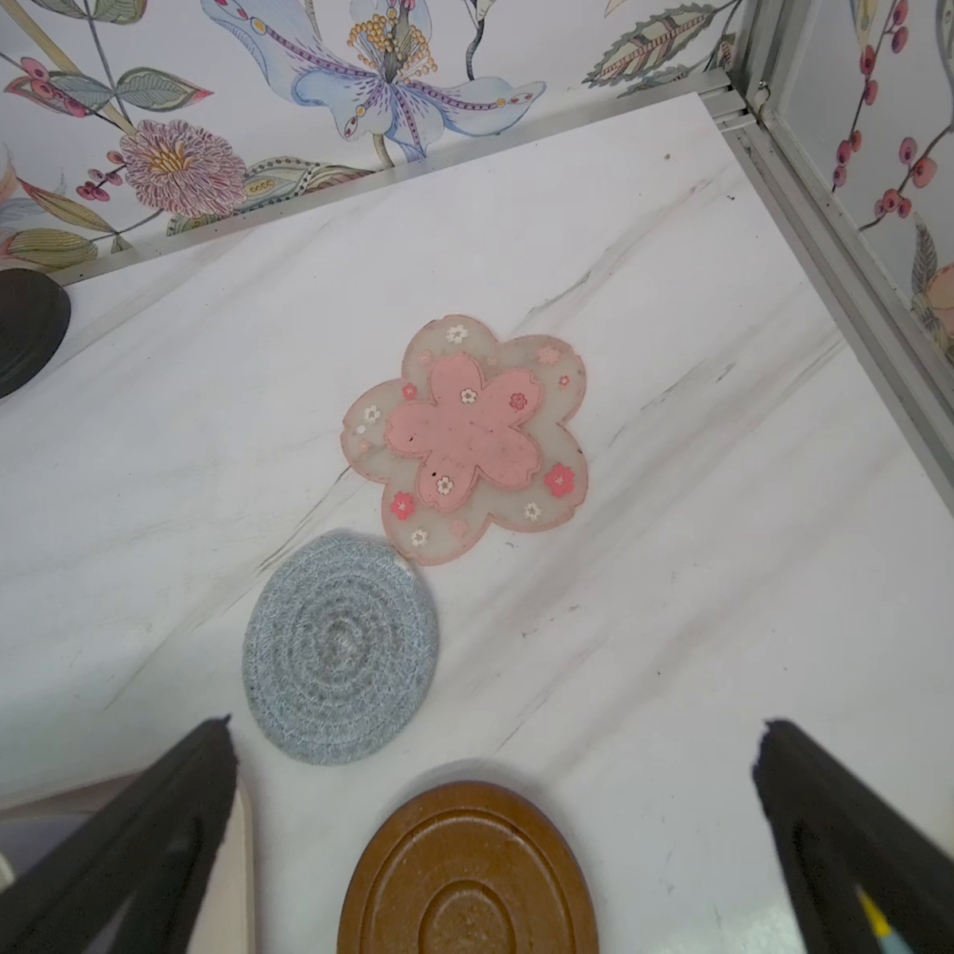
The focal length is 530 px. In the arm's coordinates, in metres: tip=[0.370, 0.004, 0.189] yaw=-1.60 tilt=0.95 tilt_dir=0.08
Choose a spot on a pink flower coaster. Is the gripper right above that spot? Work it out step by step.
Pink flower coaster: at (467, 445)
Spot straight below the gripper: (546, 748)
Error right in the picture ~ -0.038 m
Error up in the picture ~ 0.150 m
Picture right, in the arm's axes = (cos(yaw), sin(yaw)) = (cos(-1.60), sin(-1.60)) = (-0.029, -1.000)
Picture up, in the arm's axes = (-sin(yaw), cos(yaw)) = (1.000, -0.029)
Move = error right * picture right + error up * picture up = -0.038 * (-0.029, -1.000) + 0.150 * (1.000, -0.029) = (0.151, 0.034) m
Target = tip + move = (0.370, 0.004) + (0.151, 0.034) = (0.521, 0.038) m
Length of the move = sqrt(0.151**2 + 0.034**2) = 0.155 m
Lined up (within 0.02 m)? 0.155 >= 0.02, so no
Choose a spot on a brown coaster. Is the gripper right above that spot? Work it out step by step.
Brown coaster: at (467, 876)
Spot straight below the gripper: (546, 748)
Error right in the picture ~ -0.037 m
Error up in the picture ~ -0.045 m
Picture right, in the arm's axes = (cos(yaw), sin(yaw)) = (cos(-1.60), sin(-1.60)) = (-0.029, -1.000)
Picture up, in the arm's axes = (-sin(yaw), cos(yaw)) = (1.000, -0.029)
Move = error right * picture right + error up * picture up = -0.037 * (-0.029, -1.000) + (-0.045) * (1.000, -0.029) = (-0.044, 0.038) m
Target = tip + move = (0.370, 0.004) + (-0.044, 0.038) = (0.326, 0.042) m
Length of the move = sqrt((-0.044)**2 + 0.038**2) = 0.058 m
Lined up (within 0.02 m)? 0.058 >= 0.02, so no
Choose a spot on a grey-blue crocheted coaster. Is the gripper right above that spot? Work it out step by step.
Grey-blue crocheted coaster: at (339, 657)
Spot straight below the gripper: (546, 748)
Error right in the picture ~ -0.105 m
Error up in the picture ~ 0.040 m
Picture right, in the arm's axes = (cos(yaw), sin(yaw)) = (cos(-1.60), sin(-1.60)) = (-0.029, -1.000)
Picture up, in the arm's axes = (-sin(yaw), cos(yaw)) = (1.000, -0.029)
Move = error right * picture right + error up * picture up = -0.105 * (-0.029, -1.000) + 0.040 * (1.000, -0.029) = (0.043, 0.104) m
Target = tip + move = (0.370, 0.004) + (0.043, 0.104) = (0.413, 0.108) m
Length of the move = sqrt(0.043**2 + 0.104**2) = 0.113 m
Lined up (within 0.02 m)? 0.113 >= 0.02, so no
